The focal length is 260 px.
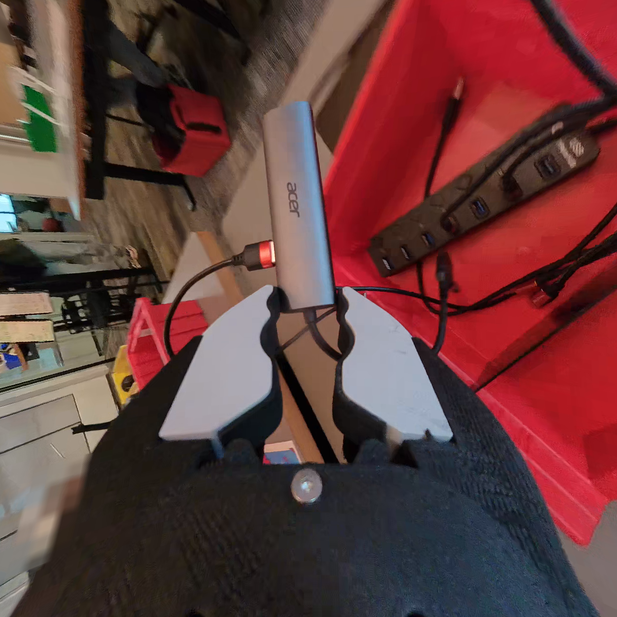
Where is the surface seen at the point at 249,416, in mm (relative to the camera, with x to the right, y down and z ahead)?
(-15, 28, 67)

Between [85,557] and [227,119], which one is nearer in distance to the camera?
[85,557]

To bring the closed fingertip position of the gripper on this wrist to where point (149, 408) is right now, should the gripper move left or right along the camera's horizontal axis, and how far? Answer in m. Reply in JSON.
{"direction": "left", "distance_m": 0.041}

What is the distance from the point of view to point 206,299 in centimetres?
51.4

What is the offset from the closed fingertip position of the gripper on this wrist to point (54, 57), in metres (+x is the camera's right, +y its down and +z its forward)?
(-1.065, -1.047, 0.943)

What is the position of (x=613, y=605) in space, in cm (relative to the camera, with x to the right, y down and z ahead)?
(26.6, 25.9, 22.6)

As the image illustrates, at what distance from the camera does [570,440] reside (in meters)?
0.209

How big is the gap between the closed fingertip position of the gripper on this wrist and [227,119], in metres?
1.864

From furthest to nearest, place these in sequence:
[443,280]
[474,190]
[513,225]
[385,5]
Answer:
[385,5] > [513,225] > [443,280] > [474,190]

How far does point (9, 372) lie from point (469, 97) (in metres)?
6.229

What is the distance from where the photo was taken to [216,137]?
149.4cm

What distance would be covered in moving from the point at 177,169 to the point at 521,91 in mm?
1907

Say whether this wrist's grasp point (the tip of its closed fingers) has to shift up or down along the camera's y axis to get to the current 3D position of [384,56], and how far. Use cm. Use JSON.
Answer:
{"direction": "up", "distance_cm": 15.5}

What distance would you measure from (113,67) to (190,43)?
35.00 inches

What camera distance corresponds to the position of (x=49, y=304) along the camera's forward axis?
1875 millimetres

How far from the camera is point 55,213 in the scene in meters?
4.990

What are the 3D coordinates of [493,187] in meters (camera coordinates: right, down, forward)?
(0.146, -0.095, 0.204)

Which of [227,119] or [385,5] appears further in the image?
[227,119]

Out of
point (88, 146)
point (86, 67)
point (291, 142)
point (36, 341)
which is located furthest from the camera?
point (36, 341)

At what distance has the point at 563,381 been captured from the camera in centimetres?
21.8

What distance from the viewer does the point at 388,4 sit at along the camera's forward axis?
24.8 cm

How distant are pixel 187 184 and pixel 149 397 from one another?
7.858ft

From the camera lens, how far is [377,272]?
309 millimetres

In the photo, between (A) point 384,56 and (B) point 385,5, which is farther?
(B) point 385,5

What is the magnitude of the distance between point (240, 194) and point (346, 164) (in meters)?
0.303

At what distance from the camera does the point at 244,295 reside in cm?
52.5

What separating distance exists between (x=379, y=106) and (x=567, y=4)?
3.90 inches
